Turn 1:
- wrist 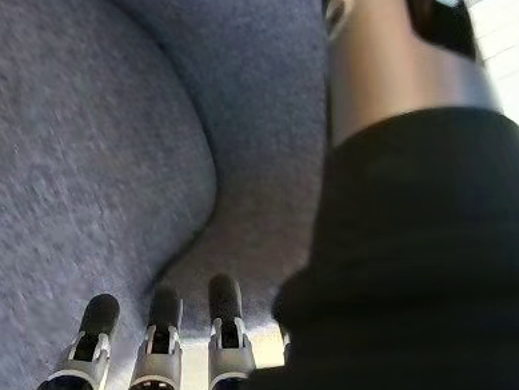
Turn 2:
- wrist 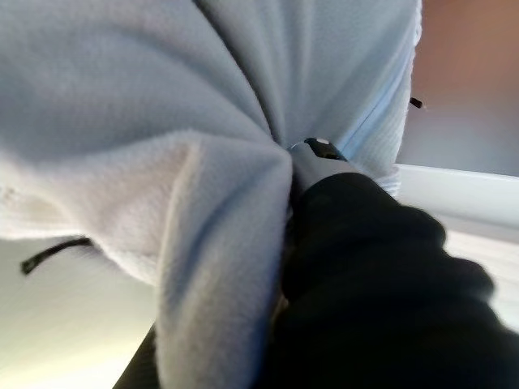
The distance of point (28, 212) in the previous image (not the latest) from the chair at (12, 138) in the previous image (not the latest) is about 0.08 m.
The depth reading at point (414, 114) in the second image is 0.65 m.
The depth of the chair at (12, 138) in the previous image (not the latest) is 0.37 m.
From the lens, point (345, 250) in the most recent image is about 0.05 m away.
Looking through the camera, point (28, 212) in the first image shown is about 0.37 m away.
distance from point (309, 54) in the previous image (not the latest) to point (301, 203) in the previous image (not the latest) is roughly 0.32 m
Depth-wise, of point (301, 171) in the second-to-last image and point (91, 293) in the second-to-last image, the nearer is point (91, 293) in the second-to-last image.
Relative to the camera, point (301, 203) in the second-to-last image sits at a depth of 0.61 m.
